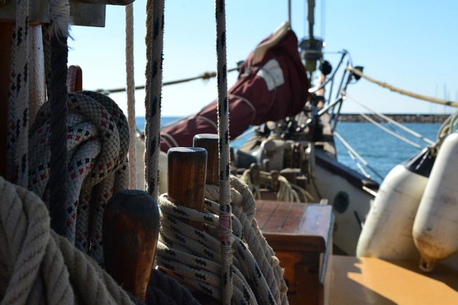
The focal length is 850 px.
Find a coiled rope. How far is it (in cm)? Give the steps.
Location: (83, 163)
Endpoints: (83, 251), (85, 91)
Apparent size = √((85 − 83)² + (251 − 91)²) = 160 px
True size ≈ 24.6 cm
Distance = focal length × true size / apparent size = 850 × 24.6 / 160 = 130.7 cm
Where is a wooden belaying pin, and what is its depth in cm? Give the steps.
Location: (131, 240)
Endpoints: (130, 190), (137, 298)
Apparent size = √((137 − 130)² + (298 − 190)²) = 108 px
True size ≈ 16.5 cm
Distance = focal length × true size / apparent size = 850 × 16.5 / 108 = 129.9 cm
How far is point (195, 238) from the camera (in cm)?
143.2
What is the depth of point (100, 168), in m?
1.31
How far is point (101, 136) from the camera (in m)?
1.31
